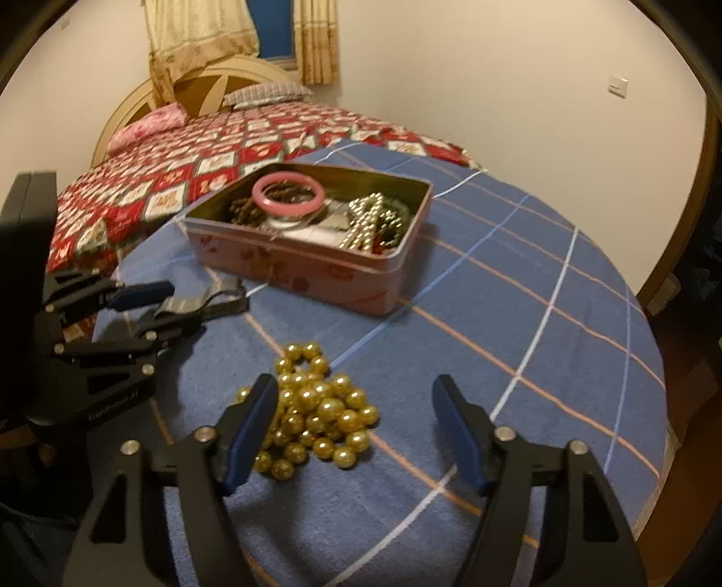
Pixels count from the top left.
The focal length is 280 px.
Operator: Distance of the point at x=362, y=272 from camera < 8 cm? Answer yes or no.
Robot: no
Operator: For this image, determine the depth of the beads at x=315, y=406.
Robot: I'd say 12.2 cm.
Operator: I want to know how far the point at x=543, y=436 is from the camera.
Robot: Somewhere near 12.3 cm.
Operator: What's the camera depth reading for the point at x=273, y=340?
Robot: It's roughly 17.7 cm from the lens.
